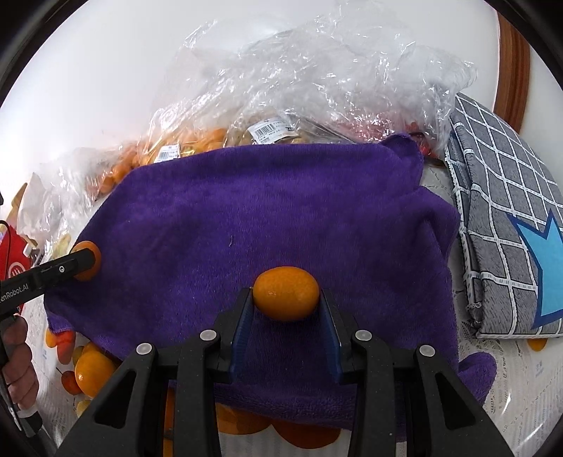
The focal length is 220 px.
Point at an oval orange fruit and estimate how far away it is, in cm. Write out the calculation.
Pixel: (287, 299)
Edges: (252, 294), (320, 294)
Span in pixels = 320 − 252 = 68 px
Real span ≈ 3.5 cm
Depth = focal length × real span ÷ span in pixels = 220 × 3.5 ÷ 68 = 11.3 cm
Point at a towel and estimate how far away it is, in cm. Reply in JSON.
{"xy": [264, 217], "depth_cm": 18.3}
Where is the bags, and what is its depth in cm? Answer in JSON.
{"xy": [316, 88], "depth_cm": 22.5}
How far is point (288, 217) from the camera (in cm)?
18.0
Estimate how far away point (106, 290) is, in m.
0.15
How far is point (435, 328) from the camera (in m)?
0.08
